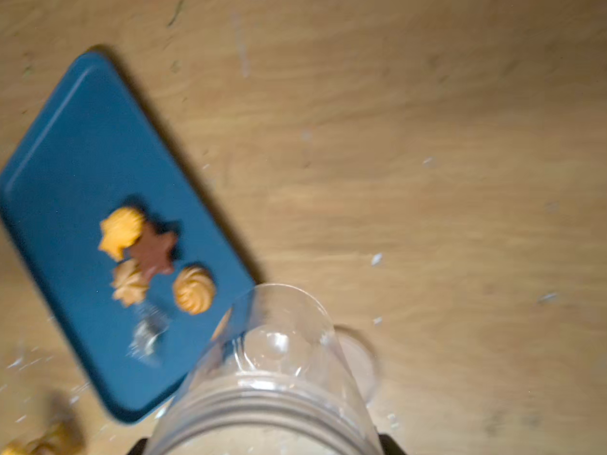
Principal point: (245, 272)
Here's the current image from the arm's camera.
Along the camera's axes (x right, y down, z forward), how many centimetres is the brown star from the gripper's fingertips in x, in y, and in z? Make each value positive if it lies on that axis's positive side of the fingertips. (-10.0, -6.7, 20.7)
